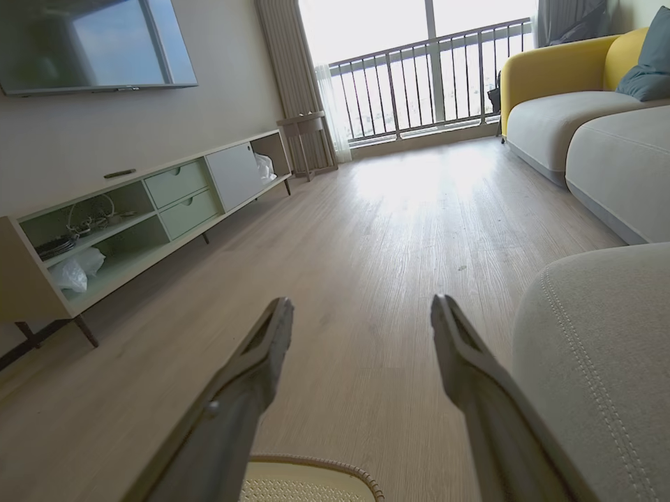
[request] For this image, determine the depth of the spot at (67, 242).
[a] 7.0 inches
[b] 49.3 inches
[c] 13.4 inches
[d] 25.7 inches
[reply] b
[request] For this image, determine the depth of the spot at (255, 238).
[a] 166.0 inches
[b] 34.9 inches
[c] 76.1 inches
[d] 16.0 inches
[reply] c
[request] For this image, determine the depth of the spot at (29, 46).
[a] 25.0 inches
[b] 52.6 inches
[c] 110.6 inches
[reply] b
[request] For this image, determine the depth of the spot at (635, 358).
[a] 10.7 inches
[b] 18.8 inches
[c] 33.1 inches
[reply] a
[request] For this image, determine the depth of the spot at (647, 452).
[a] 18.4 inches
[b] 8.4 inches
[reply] b
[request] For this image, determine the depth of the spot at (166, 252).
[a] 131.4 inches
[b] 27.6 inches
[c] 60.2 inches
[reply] c
